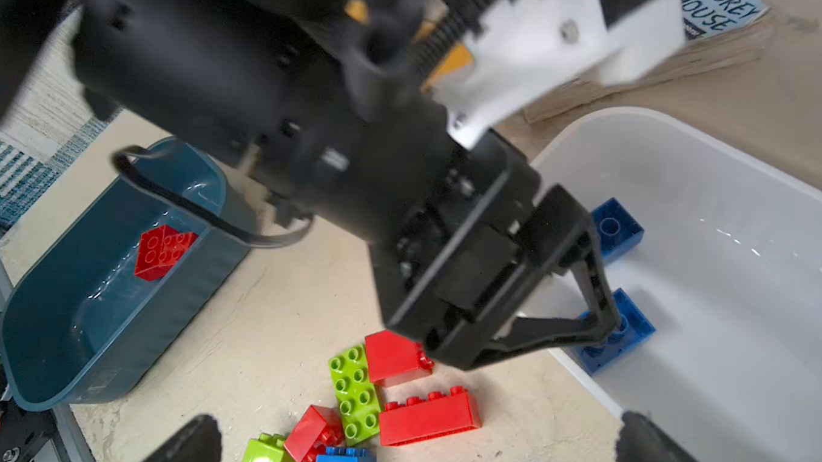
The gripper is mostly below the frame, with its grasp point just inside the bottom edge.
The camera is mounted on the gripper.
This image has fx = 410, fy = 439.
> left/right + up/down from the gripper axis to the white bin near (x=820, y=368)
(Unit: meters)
right by 0.239 / down by 0.099
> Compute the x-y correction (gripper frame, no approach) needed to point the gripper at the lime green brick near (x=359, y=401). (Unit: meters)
left by 0.048 / down by 0.174
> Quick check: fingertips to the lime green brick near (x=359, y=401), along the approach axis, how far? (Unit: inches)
6.2
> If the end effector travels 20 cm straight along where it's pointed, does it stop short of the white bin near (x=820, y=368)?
no
